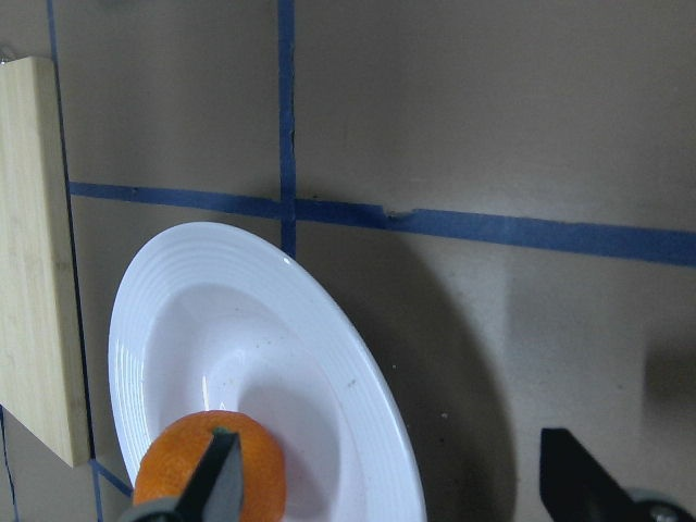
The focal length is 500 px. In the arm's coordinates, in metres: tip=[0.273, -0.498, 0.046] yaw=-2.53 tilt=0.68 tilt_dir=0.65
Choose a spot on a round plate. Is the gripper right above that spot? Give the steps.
Round plate: at (223, 325)
Where the gripper would land: (407, 433)
Gap right in the image ≈ -0.125 m
Gap up in the image ≈ 0.015 m
Image right, in the arm's axes = (cos(yaw), sin(yaw)) = (cos(-2.53), sin(-2.53)) = (-0.819, -0.574)
Image up, in the arm's axes = (-sin(yaw), cos(yaw)) = (0.574, -0.819)
Move = gap right * image right + gap up * image up = -0.125 * (-0.819, -0.574) + 0.015 * (0.574, -0.819) = (0.111, 0.059) m
Goal = tip + move = (0.273, -0.498) + (0.111, 0.059) = (0.384, -0.439) m
Distance to move = sqrt(0.111^2 + 0.059^2) = 0.126 m
Lined up (within 0.02 m)? 0.126 >= 0.02, so no
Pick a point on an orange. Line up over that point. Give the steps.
Orange: at (170, 461)
Where the gripper would land: (407, 433)
Gap right in the image ≈ -0.111 m
Gap up in the image ≈ -0.036 m
Image right, in the arm's axes = (cos(yaw), sin(yaw)) = (cos(-2.53), sin(-2.53)) = (-0.819, -0.574)
Image up, in the arm's axes = (-sin(yaw), cos(yaw)) = (0.574, -0.819)
Move = gap right * image right + gap up * image up = -0.111 * (-0.819, -0.574) + (-0.036) * (0.574, -0.819) = (0.070, 0.093) m
Goal = tip + move = (0.273, -0.498) + (0.070, 0.093) = (0.343, -0.405) m
Distance to move = sqrt(0.070^2 + 0.093^2) = 0.116 m
Lined up before the move (within 0.02 m)? 0.116 >= 0.02, so no
